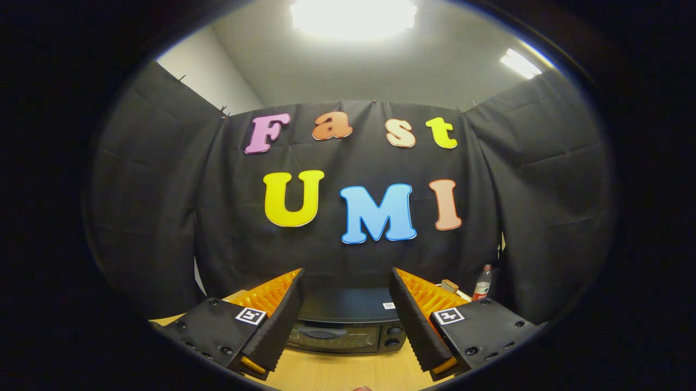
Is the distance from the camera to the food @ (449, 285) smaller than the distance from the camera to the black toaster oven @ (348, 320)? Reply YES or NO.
NO
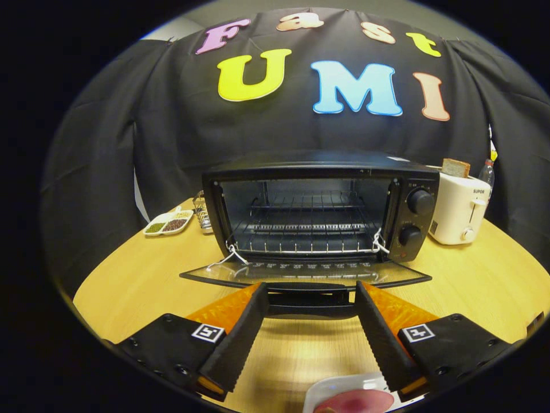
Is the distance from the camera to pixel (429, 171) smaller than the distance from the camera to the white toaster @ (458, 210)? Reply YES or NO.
YES
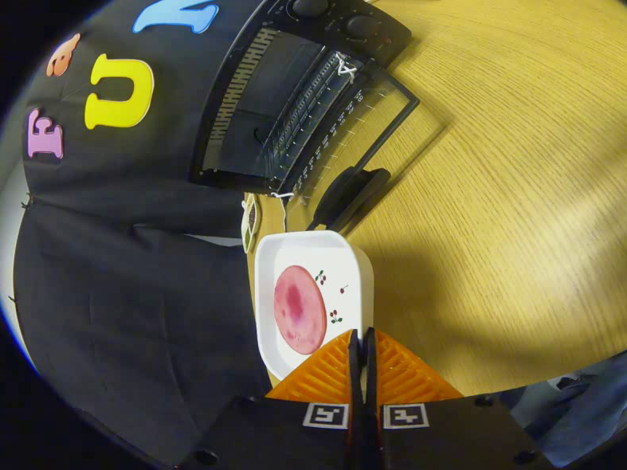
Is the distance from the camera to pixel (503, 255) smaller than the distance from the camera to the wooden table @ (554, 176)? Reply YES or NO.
NO
